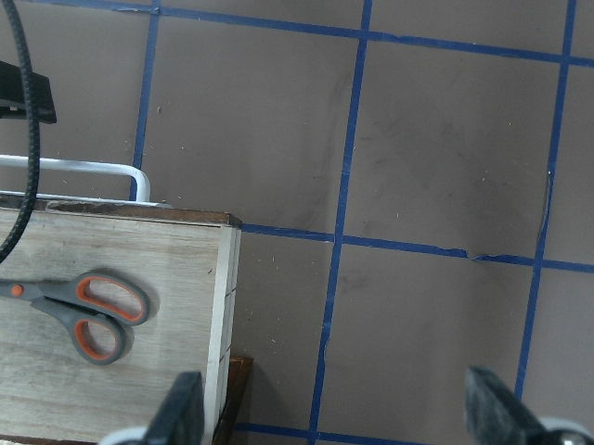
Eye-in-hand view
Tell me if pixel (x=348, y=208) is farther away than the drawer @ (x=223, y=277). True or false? True
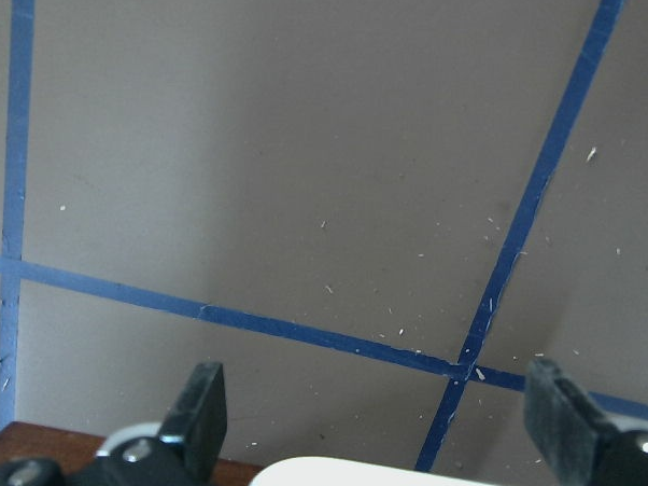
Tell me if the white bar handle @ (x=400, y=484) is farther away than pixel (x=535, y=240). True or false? False
